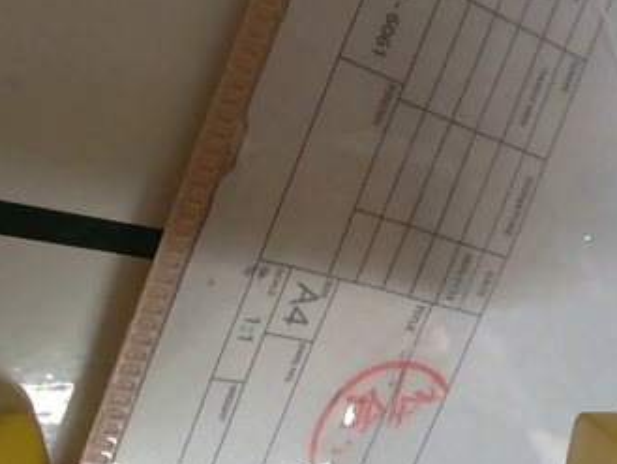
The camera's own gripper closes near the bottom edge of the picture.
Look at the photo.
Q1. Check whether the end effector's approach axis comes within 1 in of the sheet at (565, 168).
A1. No.

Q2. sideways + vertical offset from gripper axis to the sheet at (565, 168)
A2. Right by 1.6 in, up by 0.9 in.

